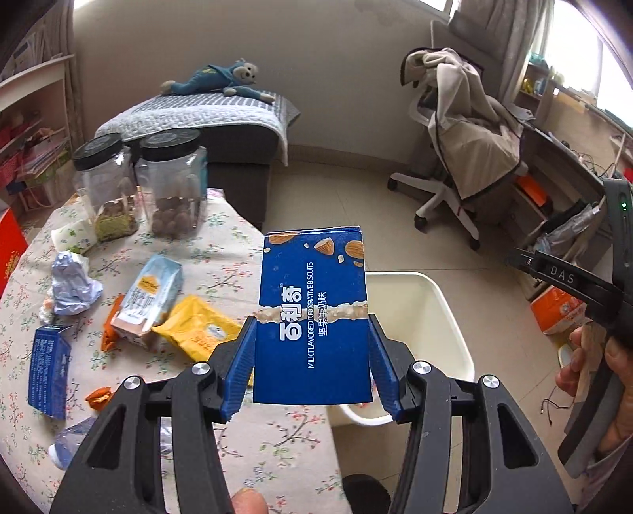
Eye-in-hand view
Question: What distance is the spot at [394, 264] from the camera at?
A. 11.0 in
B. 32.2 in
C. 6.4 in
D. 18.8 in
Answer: B.

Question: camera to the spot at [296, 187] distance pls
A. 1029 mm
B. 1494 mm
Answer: A.

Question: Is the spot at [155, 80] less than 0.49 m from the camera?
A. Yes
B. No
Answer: B.

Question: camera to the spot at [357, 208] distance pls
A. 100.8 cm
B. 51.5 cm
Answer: A.

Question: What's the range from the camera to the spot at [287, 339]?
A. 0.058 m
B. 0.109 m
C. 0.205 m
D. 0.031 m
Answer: B.

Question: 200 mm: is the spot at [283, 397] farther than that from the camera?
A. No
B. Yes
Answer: A.

